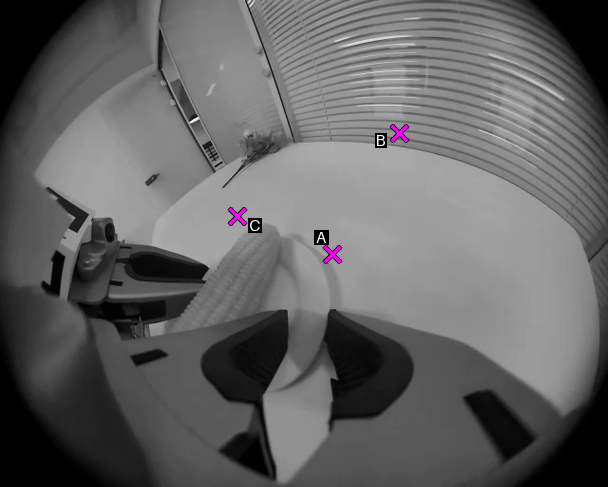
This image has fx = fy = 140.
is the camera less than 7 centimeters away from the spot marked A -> no
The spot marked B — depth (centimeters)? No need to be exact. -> 28 centimeters
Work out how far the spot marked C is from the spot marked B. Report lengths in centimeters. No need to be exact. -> 45 centimeters
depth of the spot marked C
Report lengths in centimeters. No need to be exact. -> 24 centimeters
